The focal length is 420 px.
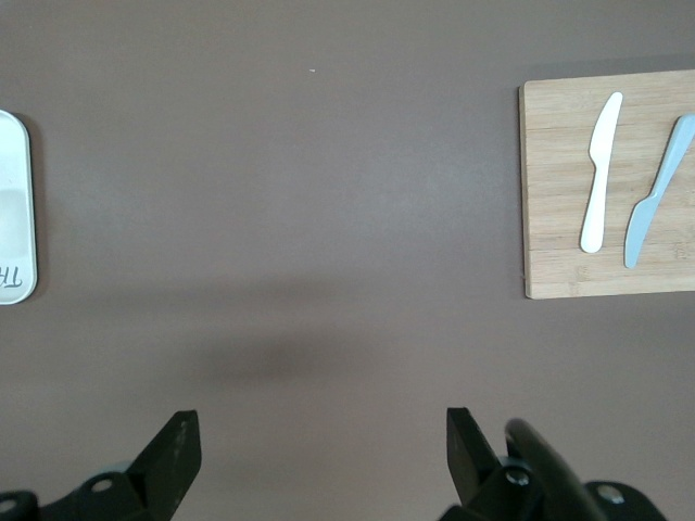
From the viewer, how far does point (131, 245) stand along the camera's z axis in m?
0.48

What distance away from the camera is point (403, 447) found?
495mm

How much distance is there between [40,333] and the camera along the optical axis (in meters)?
0.49

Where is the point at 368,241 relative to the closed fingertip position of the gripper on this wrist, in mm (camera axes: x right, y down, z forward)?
(32, -83, 313)

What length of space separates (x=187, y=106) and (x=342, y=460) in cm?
44.7

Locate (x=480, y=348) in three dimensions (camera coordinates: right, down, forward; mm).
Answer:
(151, 100, 484)

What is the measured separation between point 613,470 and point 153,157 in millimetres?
648

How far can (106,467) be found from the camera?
0.50m

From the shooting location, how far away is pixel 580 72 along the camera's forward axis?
459 millimetres

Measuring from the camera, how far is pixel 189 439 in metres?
0.14

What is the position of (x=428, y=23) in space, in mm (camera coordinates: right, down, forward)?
(86, -262, 457)

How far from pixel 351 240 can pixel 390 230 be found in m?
0.04

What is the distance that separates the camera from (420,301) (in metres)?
0.48

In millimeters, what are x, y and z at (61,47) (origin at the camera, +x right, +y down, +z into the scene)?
(-323, -241, 466)

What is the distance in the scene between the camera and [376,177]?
0.47 metres

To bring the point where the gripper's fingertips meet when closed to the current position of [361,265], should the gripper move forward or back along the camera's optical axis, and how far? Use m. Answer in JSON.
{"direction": "forward", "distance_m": 0.316}

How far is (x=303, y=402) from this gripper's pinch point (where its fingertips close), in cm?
34.8

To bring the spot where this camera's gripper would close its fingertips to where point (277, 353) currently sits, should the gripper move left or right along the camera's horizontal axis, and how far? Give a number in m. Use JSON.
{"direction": "left", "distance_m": 0.074}

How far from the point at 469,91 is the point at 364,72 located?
118 mm

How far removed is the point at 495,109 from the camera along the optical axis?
1.520ft

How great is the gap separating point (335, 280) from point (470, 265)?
15.5 centimetres

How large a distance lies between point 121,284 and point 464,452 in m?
0.47
